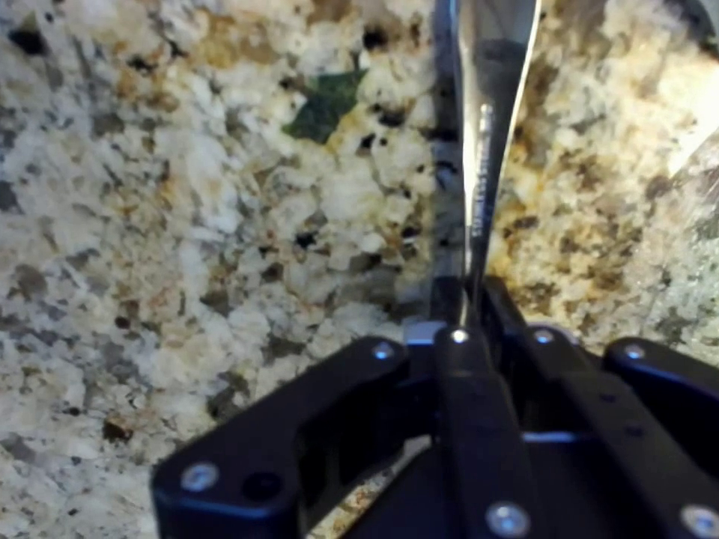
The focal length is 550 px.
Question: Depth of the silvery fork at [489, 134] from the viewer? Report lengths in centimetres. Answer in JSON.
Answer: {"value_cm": 14.3}

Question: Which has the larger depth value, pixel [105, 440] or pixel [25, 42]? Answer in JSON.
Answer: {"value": "pixel [105, 440]"}

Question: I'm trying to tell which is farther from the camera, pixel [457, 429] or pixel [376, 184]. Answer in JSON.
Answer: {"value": "pixel [376, 184]"}

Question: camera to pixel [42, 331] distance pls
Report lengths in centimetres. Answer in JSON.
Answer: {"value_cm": 17.9}

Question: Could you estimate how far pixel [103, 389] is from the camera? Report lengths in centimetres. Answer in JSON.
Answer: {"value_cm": 18.8}

